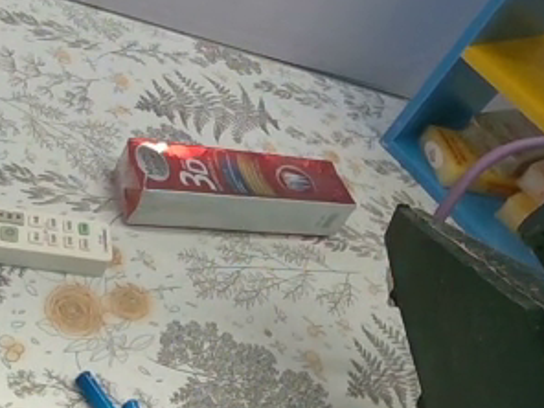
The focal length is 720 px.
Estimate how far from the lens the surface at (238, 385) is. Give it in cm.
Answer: ~49.3 centimeters.
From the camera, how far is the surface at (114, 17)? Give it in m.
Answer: ~0.718 meters.
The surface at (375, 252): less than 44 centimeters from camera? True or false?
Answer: False.
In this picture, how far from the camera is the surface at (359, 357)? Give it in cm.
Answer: ~56.6 centimeters.
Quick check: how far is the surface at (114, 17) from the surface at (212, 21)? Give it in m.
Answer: ~0.119 meters.
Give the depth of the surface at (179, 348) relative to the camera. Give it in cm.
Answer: ~48.9 centimeters.
